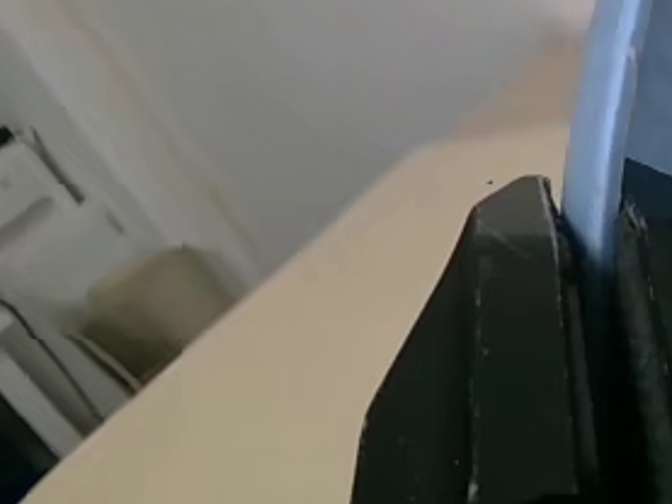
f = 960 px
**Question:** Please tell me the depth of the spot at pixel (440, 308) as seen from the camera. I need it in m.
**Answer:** 0.072 m.

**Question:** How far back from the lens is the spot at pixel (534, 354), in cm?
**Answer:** 6.6 cm.

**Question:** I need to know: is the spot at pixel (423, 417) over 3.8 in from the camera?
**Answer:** No.

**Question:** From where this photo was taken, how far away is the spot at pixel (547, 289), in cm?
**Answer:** 7.0 cm.

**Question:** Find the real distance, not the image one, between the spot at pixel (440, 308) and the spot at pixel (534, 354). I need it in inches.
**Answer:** 0.4 in.

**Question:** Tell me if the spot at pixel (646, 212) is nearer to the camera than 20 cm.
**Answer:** Yes.

